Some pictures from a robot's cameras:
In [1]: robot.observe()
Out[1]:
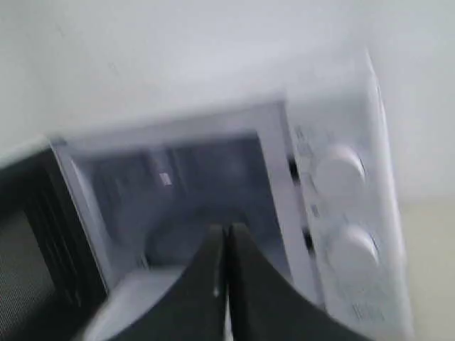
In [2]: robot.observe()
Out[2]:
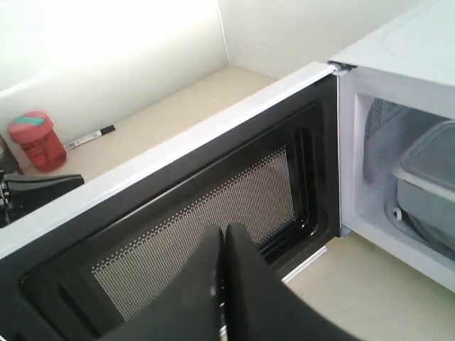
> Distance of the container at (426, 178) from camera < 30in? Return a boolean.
True
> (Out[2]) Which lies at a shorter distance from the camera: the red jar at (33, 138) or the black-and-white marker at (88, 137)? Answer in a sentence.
Comparing the red jar at (33, 138) with the black-and-white marker at (88, 137), the nearer to the camera is the red jar.
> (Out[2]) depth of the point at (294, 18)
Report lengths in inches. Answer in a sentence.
The range from the camera to the point at (294, 18) is 29.4in.
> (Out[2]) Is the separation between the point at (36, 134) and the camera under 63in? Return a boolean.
True
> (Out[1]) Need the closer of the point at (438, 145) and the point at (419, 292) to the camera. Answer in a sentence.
Out of the point at (438, 145) and the point at (419, 292), closest to the camera is the point at (419, 292).
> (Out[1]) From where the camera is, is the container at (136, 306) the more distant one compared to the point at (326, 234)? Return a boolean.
True
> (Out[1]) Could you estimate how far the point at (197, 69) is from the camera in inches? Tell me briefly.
The scene depth at the point at (197, 69) is 27.5in.
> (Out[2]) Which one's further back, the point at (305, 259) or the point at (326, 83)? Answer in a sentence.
Between the point at (305, 259) and the point at (326, 83), the object deeper in the scene is the point at (305, 259).
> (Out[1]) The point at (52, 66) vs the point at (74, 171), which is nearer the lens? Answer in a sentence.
From the camera's viewpoint, the closer of the point at (52, 66) and the point at (74, 171) is the point at (74, 171).
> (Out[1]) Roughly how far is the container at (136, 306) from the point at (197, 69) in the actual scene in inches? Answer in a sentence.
The Euclidean distance from the container at (136, 306) to the point at (197, 69) measures 17.5in.
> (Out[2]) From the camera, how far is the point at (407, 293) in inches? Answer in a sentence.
The point at (407, 293) has a depth from the camera of 16.5in.
